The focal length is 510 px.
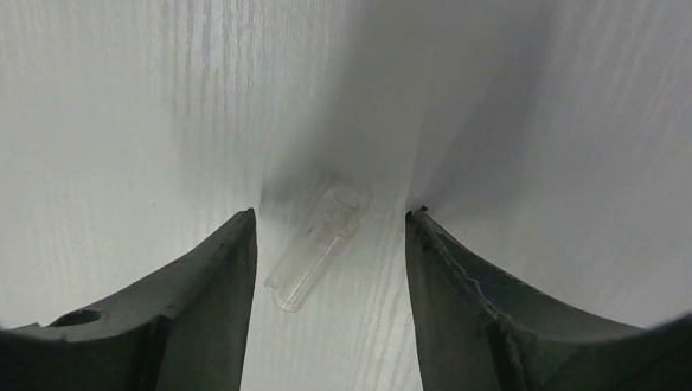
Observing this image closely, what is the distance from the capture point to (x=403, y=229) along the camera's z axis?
0.510 ft

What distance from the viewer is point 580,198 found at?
142mm

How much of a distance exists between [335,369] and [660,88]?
0.140m

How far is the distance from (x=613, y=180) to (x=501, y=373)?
0.094 m

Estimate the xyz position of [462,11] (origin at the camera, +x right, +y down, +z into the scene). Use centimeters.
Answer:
(2.8, -4.3, 11.9)

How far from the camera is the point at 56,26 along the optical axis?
0.133 meters

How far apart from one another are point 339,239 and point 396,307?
3.3 cm

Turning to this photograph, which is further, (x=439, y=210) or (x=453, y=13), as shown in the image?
(x=439, y=210)

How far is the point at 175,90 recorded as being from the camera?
0.139 meters

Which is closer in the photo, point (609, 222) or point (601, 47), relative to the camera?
point (601, 47)

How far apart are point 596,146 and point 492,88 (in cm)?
3.2

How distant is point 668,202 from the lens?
0.458ft

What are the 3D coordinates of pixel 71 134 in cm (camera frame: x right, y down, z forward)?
(-8.3, -1.8, 15.2)

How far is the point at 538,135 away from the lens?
133mm

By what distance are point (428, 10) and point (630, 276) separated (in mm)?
101

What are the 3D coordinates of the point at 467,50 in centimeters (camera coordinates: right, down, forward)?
(3.0, -3.5, 12.3)

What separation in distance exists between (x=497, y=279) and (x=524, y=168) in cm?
5.4

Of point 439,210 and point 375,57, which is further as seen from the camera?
point 439,210

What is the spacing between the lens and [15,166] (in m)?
0.161

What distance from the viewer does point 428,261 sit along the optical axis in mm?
112

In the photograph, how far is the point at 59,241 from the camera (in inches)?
6.97
